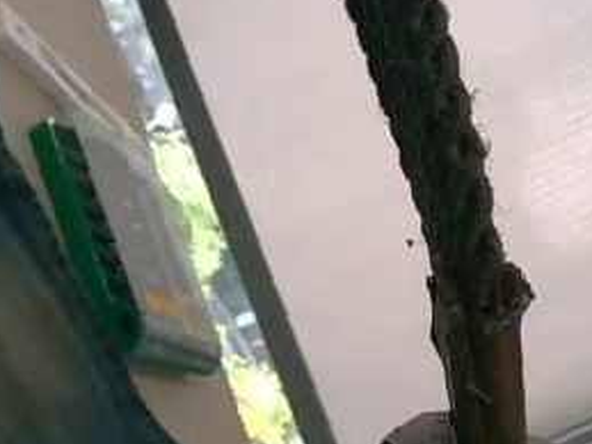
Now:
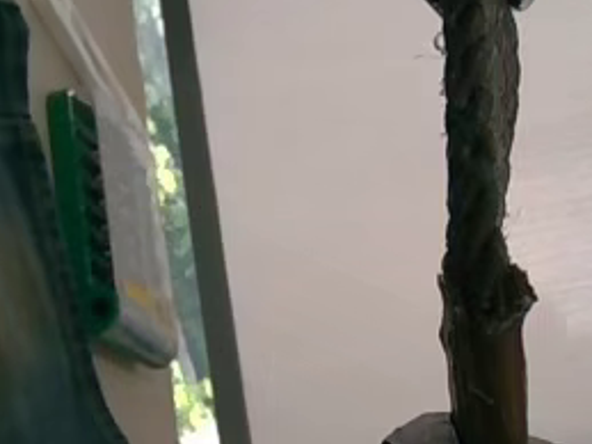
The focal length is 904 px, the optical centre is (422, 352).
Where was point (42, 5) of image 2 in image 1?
[4, 44]
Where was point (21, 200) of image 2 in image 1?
[21, 236]
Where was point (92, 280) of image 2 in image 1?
[112, 299]
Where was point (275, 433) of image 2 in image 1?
[351, 413]
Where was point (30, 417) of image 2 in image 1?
out of view
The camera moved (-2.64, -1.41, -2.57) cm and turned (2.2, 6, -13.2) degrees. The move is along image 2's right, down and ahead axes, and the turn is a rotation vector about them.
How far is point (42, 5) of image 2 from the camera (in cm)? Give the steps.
Same point in image 1: (4, 44)
Lens distortion: too large to triangulate
Depth ≈ 54.6 cm
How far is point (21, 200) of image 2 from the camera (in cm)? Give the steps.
Same point in image 1: (21, 236)
Lens distortion: small
Without the rotation = (21, 236) rotated by (-2.2, -6, 13.2) degrees = (-59, 162)
Disparity in x = -59 - 21 = -80 px
Pixels from centre = -59 - 422 = -481 px
Depth = (focal length · move right - pixels from centre · move ahead) / disparity = (904 · (-2.64) - (-481) · (-2.57)) / (-80) = (-2386.56 - 1236.17) / (-80) = -3622.73 / (-80) = 45.3 cm
